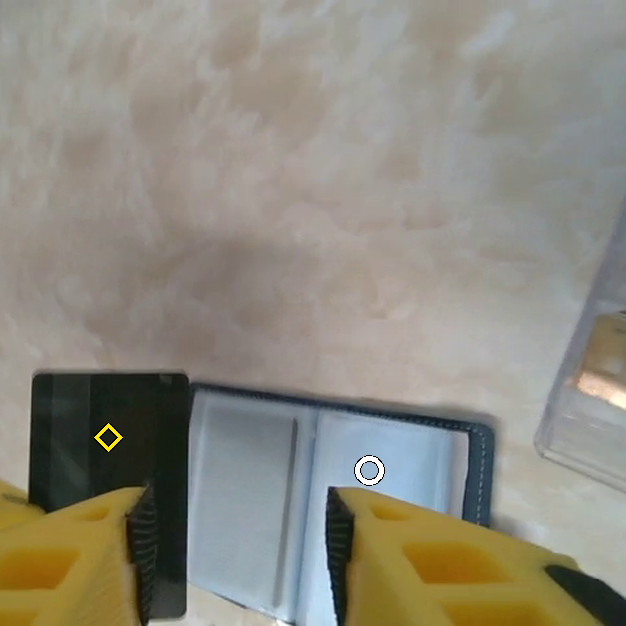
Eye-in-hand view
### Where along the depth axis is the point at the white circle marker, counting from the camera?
~21.7 centimeters

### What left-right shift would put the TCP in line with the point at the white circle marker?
5.5 centimeters right

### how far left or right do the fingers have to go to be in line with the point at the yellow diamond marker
4.5 centimeters left

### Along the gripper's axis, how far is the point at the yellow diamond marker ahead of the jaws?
~7.2 centimeters

